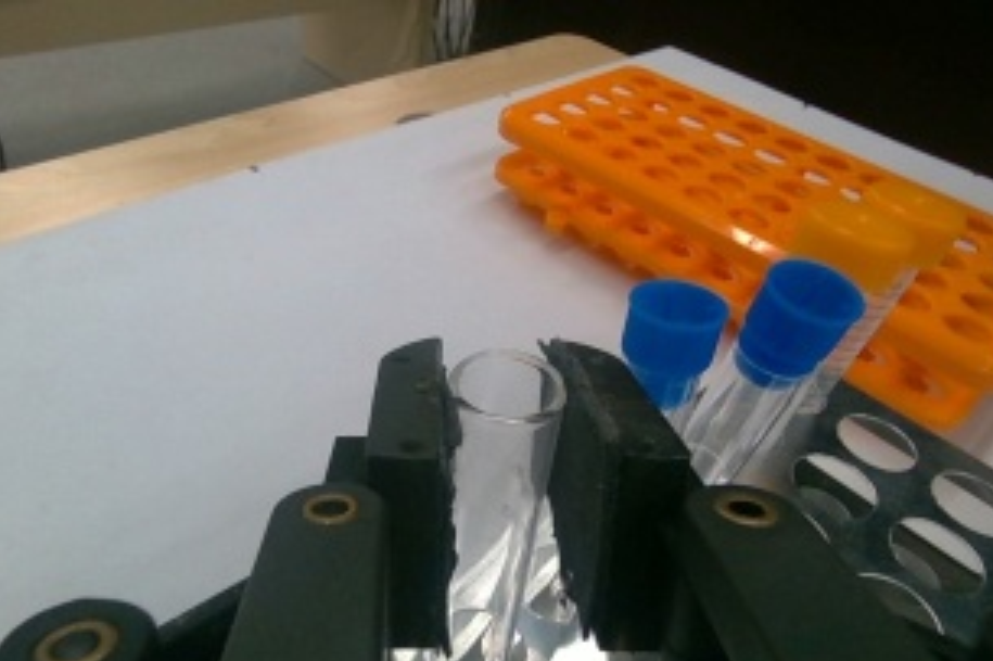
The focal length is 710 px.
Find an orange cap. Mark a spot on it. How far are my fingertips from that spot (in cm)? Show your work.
Where the fingertips would meet: pixel (485, 403), depth ≈ 11.2 cm
Orange cap: pixel (848, 236), depth ≈ 13.5 cm
Ahead = object depth - fingertip depth = 13.5 - 11.2 = 2.3 cm
Right of the fingertips ≈ 7.2 cm
Down from the fingertips ≈ -3.2 cm
Distance = √(ahead² + right² + down²) = √(2.3² + 7.2² + (-3.2)²) = 8.2 cm
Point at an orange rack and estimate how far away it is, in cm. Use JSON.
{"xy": [659, 174], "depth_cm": 32.6}
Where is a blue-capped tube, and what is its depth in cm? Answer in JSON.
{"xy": [809, 301], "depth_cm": 12.1}
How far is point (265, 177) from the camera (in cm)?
38.1
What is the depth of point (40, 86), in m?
1.891
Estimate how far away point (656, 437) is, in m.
0.082
